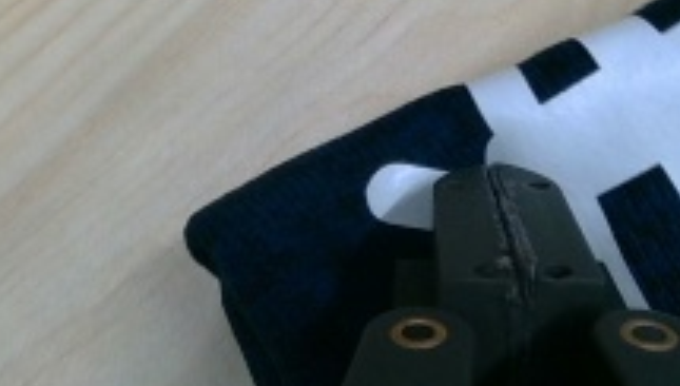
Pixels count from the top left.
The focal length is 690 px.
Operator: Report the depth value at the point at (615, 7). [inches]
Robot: 5.6in
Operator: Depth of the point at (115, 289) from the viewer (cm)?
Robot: 12.0cm
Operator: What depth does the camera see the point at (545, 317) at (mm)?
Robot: 76mm
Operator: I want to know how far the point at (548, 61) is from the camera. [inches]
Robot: 4.4in
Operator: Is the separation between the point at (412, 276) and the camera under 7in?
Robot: yes
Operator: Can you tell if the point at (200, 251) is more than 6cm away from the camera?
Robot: yes
